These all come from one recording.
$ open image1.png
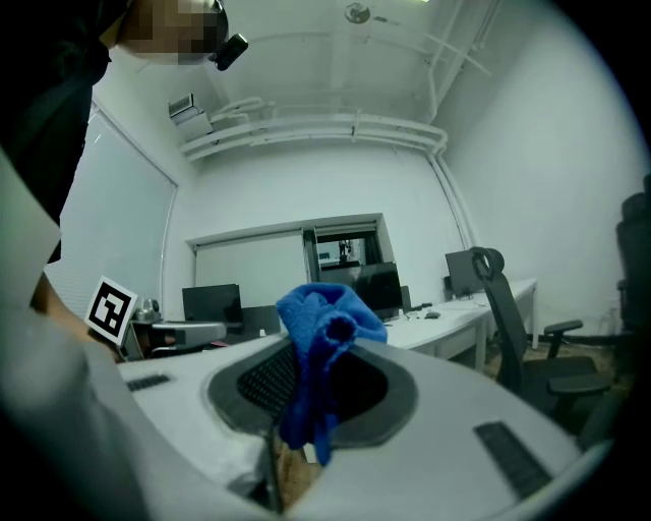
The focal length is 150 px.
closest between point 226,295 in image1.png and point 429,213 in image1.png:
Point 226,295 in image1.png
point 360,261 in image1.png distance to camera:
6 ft
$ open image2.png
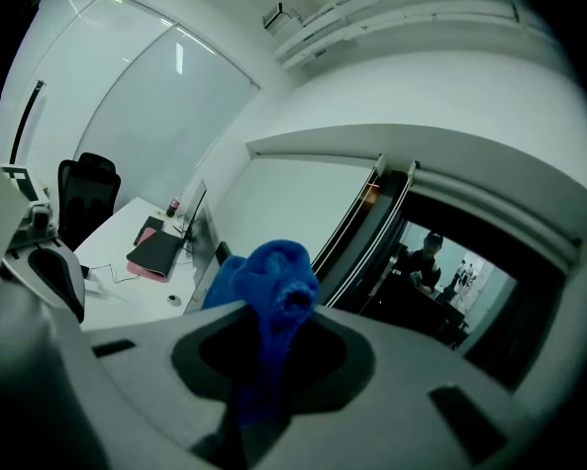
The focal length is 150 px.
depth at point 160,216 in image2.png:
3 ft
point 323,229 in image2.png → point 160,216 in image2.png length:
4 ft
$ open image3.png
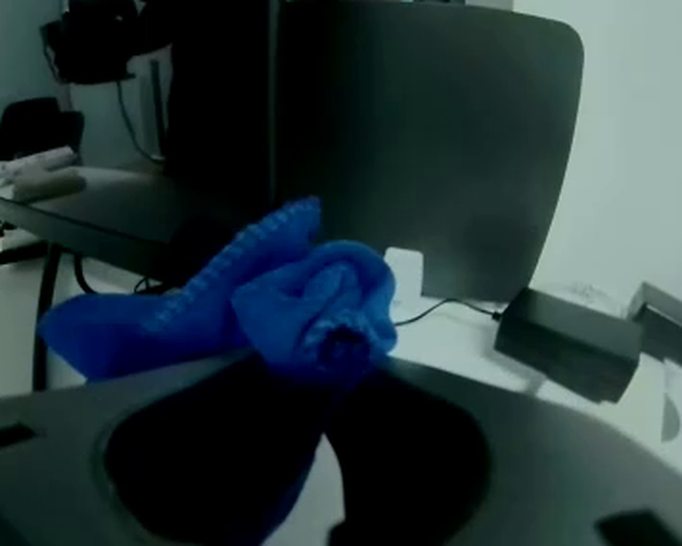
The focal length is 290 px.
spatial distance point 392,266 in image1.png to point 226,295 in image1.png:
4 ft
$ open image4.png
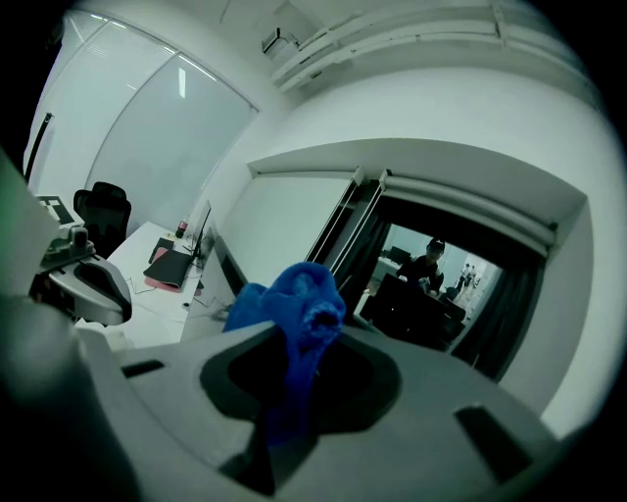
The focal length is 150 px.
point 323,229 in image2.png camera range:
2 ft
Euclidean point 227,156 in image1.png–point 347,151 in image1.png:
5 ft
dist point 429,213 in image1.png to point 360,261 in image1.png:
3 ft
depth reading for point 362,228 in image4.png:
2 ft
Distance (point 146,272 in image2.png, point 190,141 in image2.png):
4 ft
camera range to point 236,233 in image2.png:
3 ft
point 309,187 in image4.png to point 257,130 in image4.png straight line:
4 ft
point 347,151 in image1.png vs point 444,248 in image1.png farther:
Point 347,151 in image1.png
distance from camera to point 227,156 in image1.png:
6 ft
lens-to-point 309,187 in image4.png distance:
3 ft
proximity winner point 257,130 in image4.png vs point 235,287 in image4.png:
Point 235,287 in image4.png
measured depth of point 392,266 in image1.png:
4 ft
